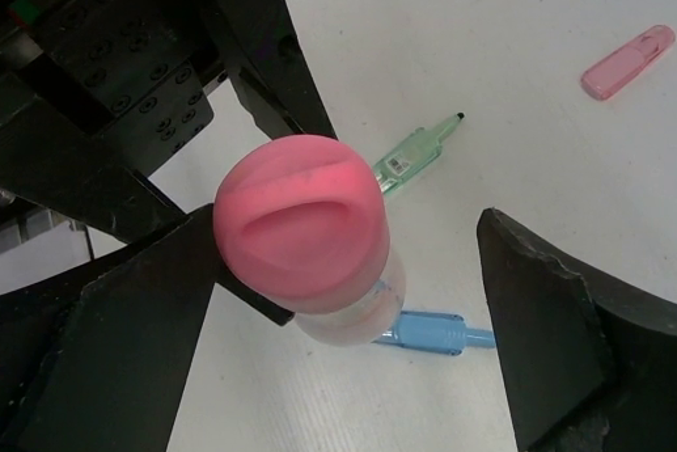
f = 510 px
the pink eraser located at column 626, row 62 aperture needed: 26 mm
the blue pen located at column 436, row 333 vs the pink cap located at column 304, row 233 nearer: the pink cap
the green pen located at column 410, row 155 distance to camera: 396 mm
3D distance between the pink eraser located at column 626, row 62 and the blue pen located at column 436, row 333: 255 mm
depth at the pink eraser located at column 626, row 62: 401 mm
